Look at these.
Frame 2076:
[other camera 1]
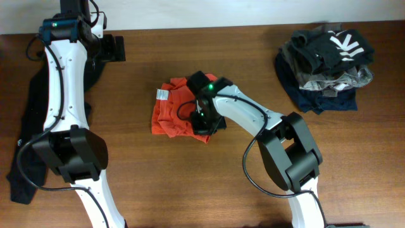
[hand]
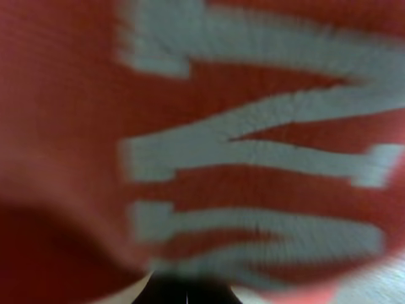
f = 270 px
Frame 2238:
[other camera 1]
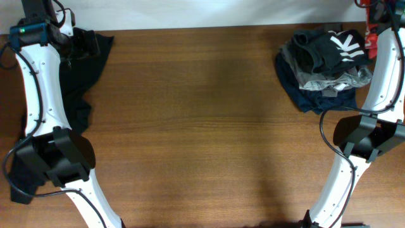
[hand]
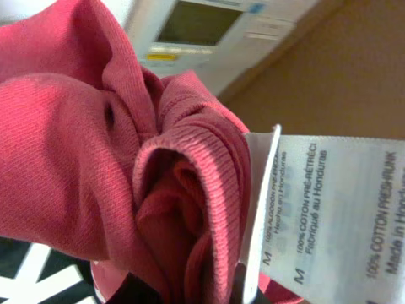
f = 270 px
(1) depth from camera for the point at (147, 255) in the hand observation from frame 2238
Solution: 0.077 metres
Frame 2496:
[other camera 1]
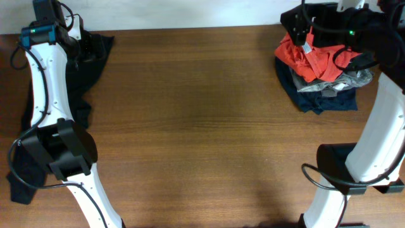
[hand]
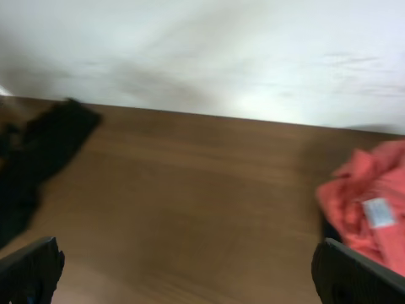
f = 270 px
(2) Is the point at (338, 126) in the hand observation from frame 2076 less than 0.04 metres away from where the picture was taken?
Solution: no
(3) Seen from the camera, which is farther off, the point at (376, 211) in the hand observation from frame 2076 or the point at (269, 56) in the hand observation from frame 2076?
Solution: the point at (376, 211) in the hand observation from frame 2076
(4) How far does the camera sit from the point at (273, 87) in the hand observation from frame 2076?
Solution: 0.080 metres
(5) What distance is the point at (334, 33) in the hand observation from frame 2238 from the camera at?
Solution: 0.356 metres
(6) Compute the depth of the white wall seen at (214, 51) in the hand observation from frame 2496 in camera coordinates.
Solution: 0.507 metres
